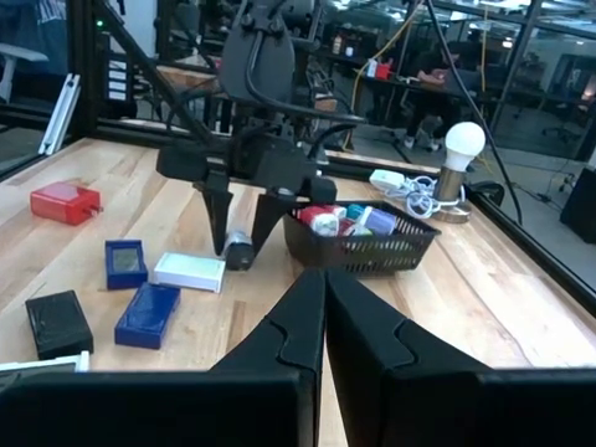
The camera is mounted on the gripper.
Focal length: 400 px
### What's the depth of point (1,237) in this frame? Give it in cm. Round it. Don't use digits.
Forty centimetres

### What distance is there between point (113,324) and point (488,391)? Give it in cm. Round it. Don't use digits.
Thirty-four centimetres

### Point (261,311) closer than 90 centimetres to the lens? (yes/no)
Yes

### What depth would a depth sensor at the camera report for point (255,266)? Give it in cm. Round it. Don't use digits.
Forty-four centimetres

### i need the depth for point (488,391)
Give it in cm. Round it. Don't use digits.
Three centimetres

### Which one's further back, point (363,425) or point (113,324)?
Point (113,324)

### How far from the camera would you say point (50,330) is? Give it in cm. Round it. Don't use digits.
Twenty-eight centimetres

